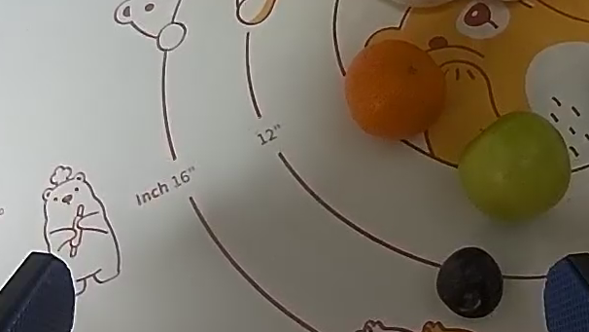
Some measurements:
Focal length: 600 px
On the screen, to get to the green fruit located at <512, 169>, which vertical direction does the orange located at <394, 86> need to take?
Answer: down
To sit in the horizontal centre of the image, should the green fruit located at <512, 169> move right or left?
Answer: left
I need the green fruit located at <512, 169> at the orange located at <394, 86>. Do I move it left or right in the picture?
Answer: left
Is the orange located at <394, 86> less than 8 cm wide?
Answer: yes
